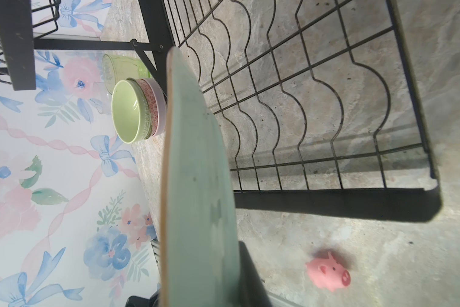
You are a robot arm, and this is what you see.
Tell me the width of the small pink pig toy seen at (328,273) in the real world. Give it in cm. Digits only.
4.2

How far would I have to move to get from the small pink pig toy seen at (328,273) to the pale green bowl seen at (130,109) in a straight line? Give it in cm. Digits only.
41.9

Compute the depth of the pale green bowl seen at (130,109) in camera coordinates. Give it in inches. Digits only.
17.0

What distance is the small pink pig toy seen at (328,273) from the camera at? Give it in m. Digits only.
0.238

